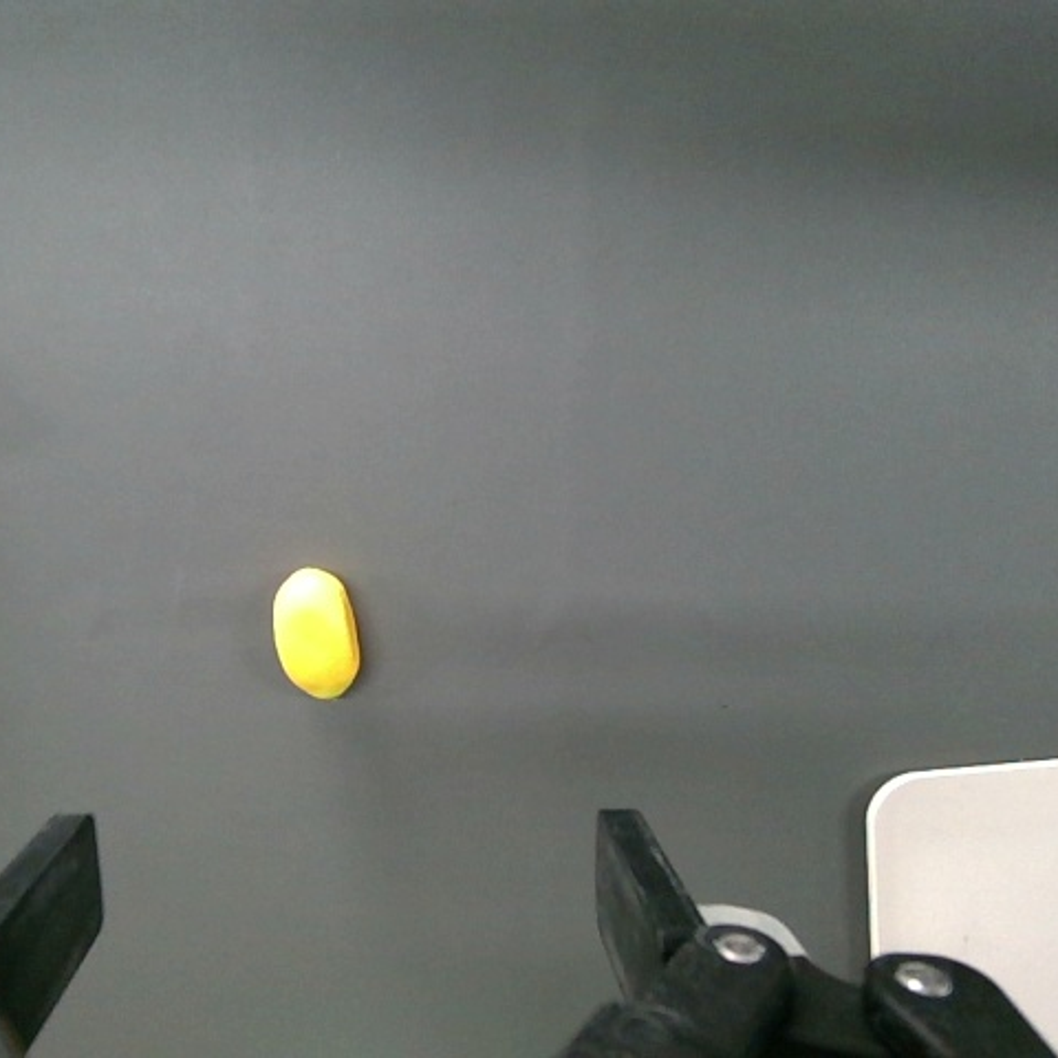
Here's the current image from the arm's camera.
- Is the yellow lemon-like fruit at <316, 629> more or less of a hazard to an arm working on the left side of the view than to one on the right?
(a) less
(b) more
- b
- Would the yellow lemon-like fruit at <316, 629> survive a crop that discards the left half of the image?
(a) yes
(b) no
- b
